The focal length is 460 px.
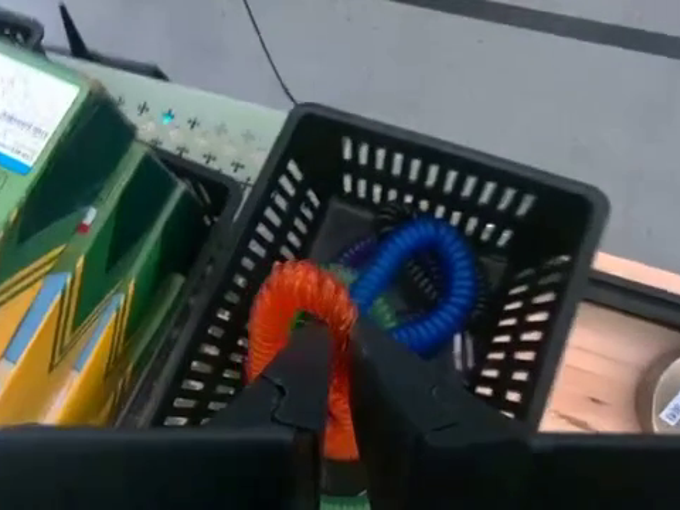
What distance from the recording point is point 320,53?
4.625ft

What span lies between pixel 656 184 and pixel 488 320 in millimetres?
1293

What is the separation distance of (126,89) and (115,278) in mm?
145

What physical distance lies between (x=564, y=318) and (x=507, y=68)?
4.575 feet

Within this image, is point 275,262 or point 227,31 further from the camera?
point 227,31

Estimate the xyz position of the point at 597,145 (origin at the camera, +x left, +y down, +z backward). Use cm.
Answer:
(-67.8, -29.1, -126.9)

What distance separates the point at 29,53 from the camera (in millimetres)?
120

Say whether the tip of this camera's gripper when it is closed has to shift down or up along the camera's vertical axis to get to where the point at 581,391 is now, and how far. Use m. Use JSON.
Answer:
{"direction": "down", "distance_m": 0.076}

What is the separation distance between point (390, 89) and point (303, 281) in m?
1.347

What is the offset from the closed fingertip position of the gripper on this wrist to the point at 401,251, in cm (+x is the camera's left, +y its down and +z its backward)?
(-2.1, -2.1, -6.4)

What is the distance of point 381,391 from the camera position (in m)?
0.075

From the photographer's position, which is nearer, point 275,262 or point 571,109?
point 275,262

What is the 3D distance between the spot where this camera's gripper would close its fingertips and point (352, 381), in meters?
0.015

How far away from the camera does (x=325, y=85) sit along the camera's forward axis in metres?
1.376

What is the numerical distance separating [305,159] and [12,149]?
0.100 m

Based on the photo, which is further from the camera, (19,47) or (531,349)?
(531,349)

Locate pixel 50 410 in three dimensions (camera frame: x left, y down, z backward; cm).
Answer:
(9.5, 5.1, -14.2)

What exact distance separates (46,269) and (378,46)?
1443mm

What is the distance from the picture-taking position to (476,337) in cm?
18.5

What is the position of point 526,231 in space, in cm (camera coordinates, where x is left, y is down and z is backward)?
(-6.9, -0.9, -17.8)

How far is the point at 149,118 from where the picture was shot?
9.36 inches

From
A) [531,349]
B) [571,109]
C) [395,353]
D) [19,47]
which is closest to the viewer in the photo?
[395,353]

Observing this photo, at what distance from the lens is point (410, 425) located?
6.3 centimetres

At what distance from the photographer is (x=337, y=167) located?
0.192 metres

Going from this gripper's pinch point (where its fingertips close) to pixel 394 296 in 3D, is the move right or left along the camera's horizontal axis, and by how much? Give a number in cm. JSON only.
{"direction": "right", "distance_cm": 2.0}

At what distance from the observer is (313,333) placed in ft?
0.307

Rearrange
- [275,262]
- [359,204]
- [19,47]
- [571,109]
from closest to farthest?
[19,47]
[275,262]
[359,204]
[571,109]
